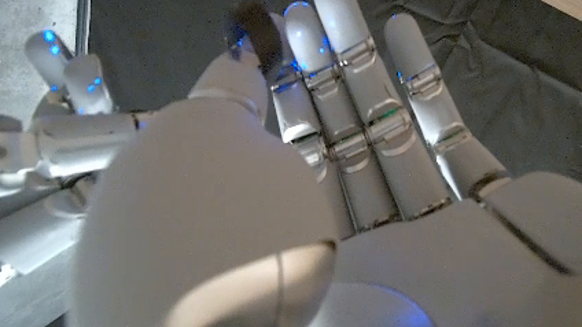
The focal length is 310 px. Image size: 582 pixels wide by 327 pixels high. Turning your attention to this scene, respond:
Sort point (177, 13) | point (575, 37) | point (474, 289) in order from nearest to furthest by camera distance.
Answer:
point (474, 289) < point (575, 37) < point (177, 13)

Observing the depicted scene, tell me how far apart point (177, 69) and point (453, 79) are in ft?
1.840

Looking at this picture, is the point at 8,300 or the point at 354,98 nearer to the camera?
the point at 354,98

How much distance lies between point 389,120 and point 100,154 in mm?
110

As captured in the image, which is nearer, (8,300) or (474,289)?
(474,289)

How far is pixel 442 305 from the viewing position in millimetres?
51

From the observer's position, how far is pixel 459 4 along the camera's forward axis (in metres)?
0.443

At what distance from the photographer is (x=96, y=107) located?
146 mm

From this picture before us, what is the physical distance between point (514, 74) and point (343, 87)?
466 millimetres

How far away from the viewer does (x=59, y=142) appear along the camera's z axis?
0.402 ft

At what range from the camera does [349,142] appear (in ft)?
0.364

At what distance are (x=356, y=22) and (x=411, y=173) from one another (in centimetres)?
5.4

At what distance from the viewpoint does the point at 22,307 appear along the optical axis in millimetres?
1175

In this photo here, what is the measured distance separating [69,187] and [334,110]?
12.5cm

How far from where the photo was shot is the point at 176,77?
0.707m

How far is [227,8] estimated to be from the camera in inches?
24.25

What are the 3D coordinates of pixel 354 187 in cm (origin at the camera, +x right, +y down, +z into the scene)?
(2.4, 0.8, 10.8)

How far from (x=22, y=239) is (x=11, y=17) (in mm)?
801

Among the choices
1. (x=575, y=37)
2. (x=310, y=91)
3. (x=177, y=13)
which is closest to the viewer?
(x=310, y=91)

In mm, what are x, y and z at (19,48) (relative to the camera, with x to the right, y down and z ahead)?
(-584, -234, 773)

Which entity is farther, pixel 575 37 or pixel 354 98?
pixel 575 37

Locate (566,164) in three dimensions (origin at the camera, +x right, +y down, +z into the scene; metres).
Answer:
(0.433, 0.001, 0.417)

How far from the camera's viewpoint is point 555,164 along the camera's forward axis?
42.4 cm
